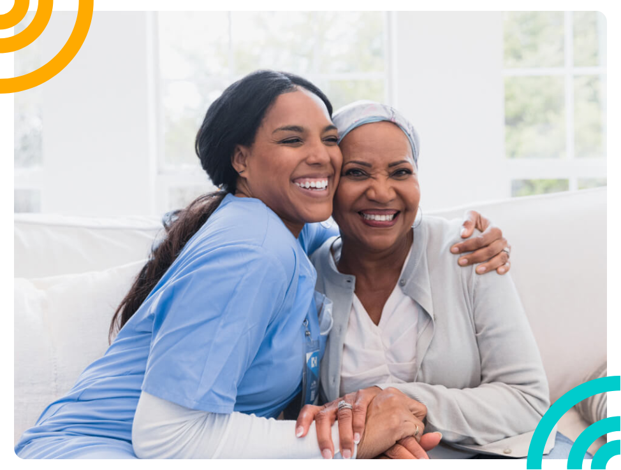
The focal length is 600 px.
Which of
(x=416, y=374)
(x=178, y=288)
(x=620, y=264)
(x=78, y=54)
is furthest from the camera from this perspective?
(x=78, y=54)

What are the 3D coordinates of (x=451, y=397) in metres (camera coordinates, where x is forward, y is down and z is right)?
(1.41, 0.38, 0.33)

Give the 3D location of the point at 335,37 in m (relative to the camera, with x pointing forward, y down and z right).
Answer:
(3.40, -1.11, 0.14)

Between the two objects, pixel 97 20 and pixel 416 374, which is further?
pixel 97 20

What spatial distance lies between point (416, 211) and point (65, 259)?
1107 millimetres

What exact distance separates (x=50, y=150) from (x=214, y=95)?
36.8 inches

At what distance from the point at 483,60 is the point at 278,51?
44.0 inches

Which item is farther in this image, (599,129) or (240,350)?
(599,129)

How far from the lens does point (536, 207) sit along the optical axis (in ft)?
6.25

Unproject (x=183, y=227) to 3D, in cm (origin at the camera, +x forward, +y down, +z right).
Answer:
(147, -2, -31)

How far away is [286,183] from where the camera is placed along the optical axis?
1411mm

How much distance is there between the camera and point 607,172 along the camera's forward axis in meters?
3.35

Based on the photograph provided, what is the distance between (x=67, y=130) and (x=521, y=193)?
2526 mm

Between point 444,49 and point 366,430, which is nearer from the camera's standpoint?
point 366,430

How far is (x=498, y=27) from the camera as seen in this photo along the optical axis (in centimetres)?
318

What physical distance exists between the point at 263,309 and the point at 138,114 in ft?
7.80

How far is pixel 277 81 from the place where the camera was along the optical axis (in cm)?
142

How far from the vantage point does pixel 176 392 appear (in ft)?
3.47

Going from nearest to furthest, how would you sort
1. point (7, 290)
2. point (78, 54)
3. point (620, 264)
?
1. point (7, 290)
2. point (620, 264)
3. point (78, 54)

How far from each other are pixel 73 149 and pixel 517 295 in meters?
2.54

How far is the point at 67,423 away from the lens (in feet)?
4.19

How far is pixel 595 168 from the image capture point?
3.36 meters

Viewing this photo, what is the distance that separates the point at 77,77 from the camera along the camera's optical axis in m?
3.20
